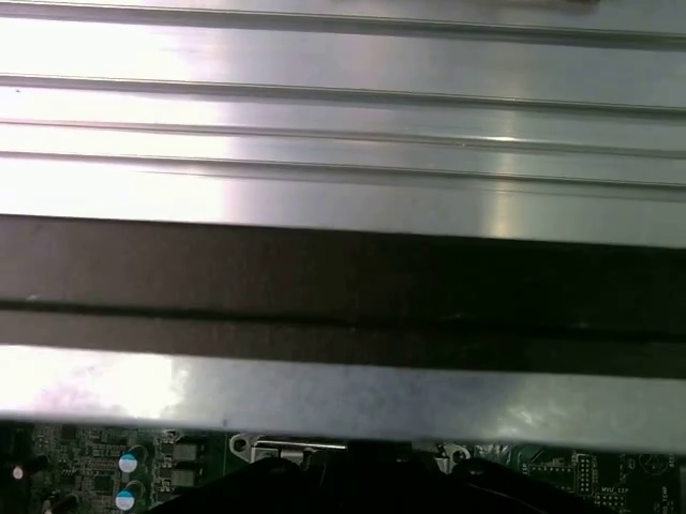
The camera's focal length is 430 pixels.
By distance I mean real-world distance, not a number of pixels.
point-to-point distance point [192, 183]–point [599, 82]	0.213 m
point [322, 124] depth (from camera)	0.216 m
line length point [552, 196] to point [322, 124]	0.125 m
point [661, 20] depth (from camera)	0.213 m
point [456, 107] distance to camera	0.214 m
